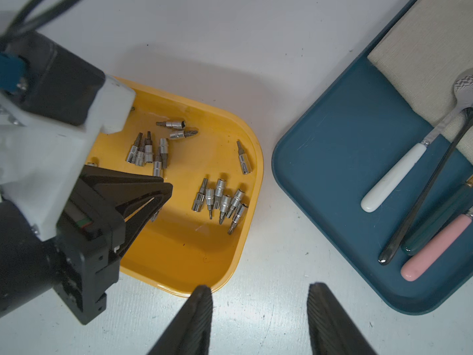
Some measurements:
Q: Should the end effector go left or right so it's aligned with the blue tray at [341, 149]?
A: right
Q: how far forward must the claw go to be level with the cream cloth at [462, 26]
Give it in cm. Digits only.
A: 19.6
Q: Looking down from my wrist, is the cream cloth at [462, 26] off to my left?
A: no
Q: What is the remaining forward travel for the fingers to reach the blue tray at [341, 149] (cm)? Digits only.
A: 16.8
